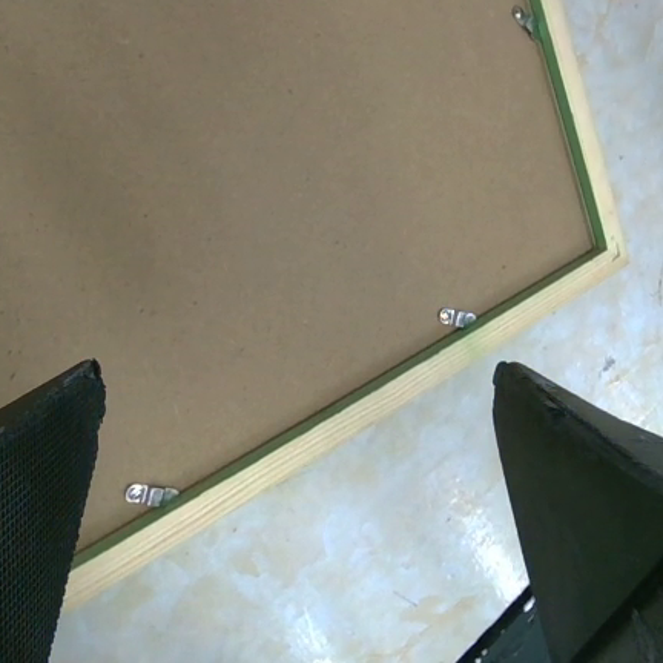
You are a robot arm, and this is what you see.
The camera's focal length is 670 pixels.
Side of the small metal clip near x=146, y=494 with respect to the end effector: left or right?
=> Left.
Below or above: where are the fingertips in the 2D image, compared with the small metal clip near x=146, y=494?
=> Above.
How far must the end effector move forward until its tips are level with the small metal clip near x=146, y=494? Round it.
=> About 4 centimetres.
